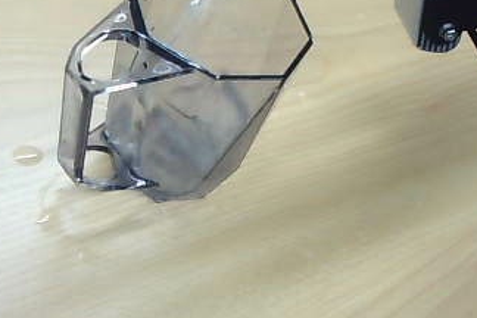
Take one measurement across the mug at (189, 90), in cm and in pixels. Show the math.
Physical span ~ 8.9 cm
Opposite edges: (89, 30), (259, 132)
Span in pixels = sqrt((259 - 89)**2 + (132 - 30)**2) = 198 px
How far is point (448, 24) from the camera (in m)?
0.281
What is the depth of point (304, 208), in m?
0.368
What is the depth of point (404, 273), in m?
0.364
